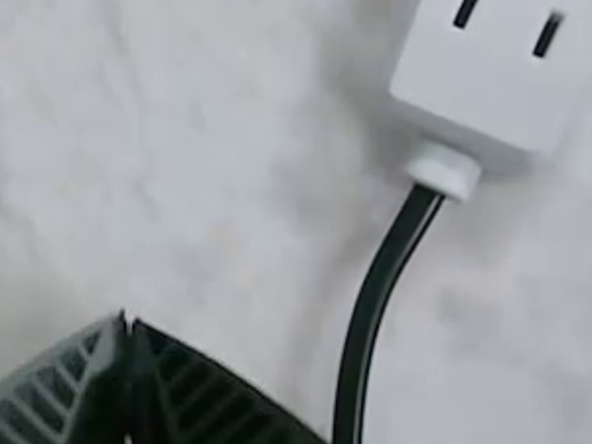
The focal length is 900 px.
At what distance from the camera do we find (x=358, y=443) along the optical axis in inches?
5.40

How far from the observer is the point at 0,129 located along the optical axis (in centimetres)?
15.2

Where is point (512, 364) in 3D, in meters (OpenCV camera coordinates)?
(0.031, 0.021, 0.140)

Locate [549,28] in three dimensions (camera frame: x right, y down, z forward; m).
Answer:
(0.034, -0.026, 0.126)

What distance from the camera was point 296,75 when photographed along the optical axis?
0.146 m

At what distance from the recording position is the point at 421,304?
0.142 meters

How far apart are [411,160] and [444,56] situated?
0.056 feet

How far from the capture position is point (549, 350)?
139 mm

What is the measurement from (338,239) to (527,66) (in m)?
0.039

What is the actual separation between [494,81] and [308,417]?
2.29 inches

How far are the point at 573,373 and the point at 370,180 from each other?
1.57 inches

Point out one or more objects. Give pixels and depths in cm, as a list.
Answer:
- outlet socket (527,0): 12.5 cm

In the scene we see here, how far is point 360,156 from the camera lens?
144 millimetres

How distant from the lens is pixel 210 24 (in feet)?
0.485

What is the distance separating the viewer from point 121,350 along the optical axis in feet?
0.393
